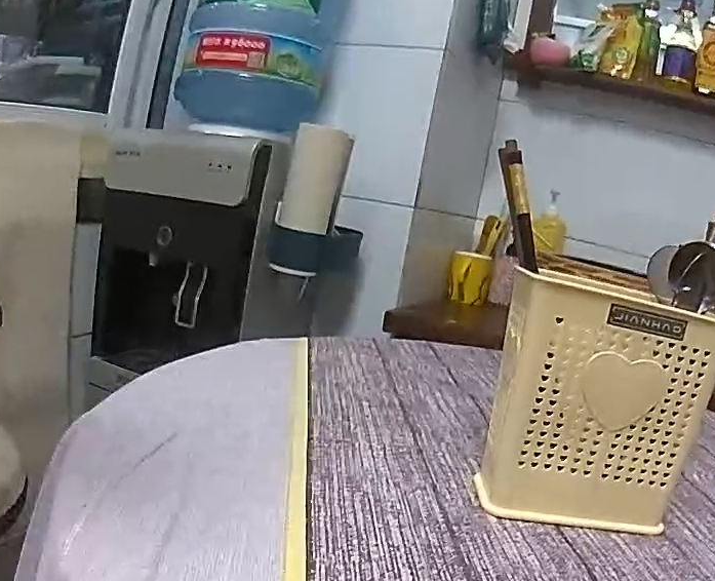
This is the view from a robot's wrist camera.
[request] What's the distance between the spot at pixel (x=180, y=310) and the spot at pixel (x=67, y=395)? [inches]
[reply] 11.2 in.
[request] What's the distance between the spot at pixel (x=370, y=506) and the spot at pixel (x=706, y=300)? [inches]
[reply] 10.3 in.
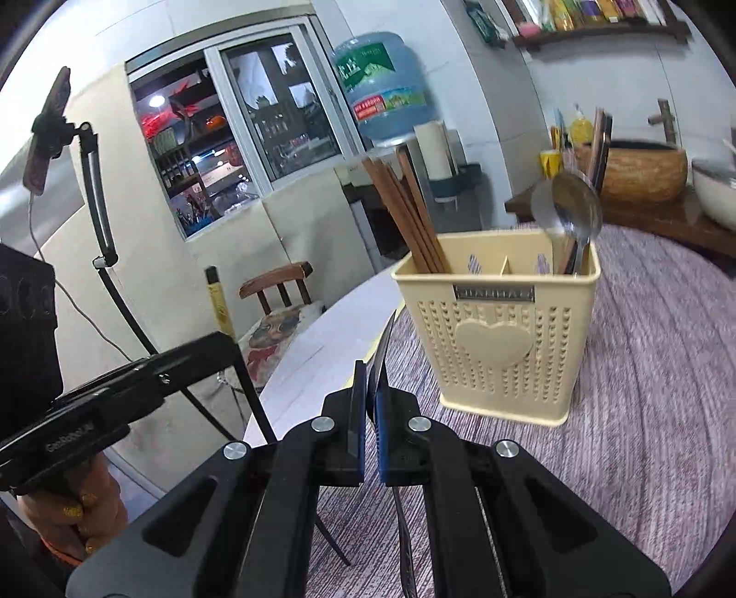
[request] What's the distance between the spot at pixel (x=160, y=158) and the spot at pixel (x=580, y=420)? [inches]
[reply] 51.2 in.
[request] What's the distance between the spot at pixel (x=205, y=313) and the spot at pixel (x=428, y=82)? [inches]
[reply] 43.4 in.
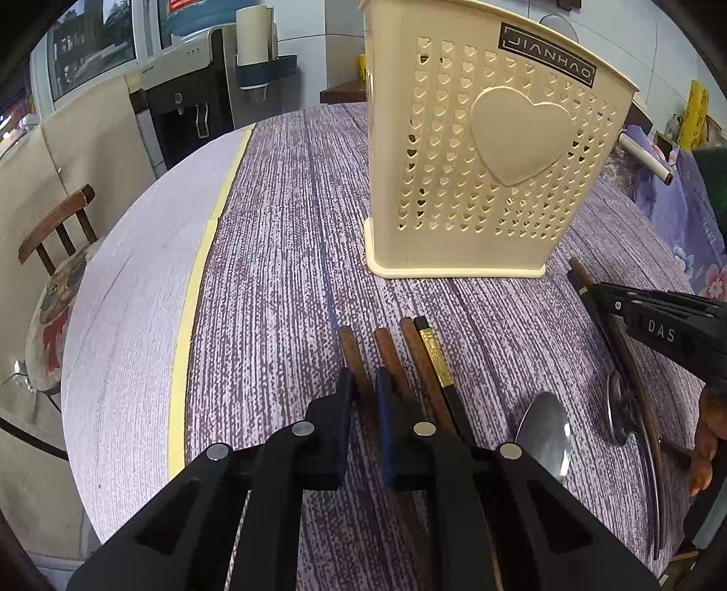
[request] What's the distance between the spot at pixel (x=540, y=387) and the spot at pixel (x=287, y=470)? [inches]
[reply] 5.1 in.
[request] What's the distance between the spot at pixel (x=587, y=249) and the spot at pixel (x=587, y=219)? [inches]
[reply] 2.7 in.
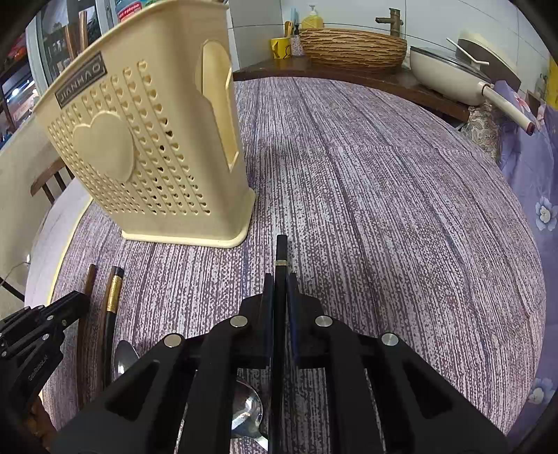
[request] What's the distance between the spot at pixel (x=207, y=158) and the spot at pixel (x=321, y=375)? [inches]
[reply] 5.1 in.
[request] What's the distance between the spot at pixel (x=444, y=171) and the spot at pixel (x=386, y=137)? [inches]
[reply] 3.4 in.
